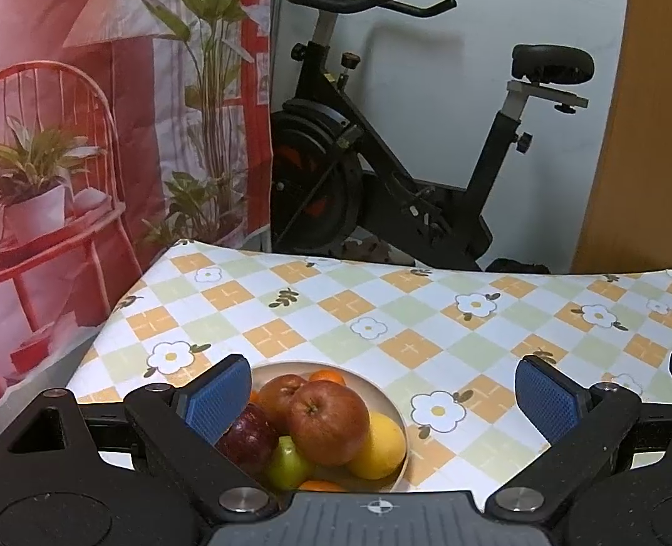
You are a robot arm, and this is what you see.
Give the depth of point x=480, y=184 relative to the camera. Its depth is about 113.4 cm.
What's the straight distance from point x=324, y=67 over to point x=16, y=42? Just about 85.2 cm.
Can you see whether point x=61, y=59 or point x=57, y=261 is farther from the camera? Point x=57, y=261 sits farther back.
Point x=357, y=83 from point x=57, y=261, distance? That's roughly 109.9 cm.
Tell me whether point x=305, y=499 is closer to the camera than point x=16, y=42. Yes.
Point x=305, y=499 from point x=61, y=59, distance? It comes to 90.0 cm.
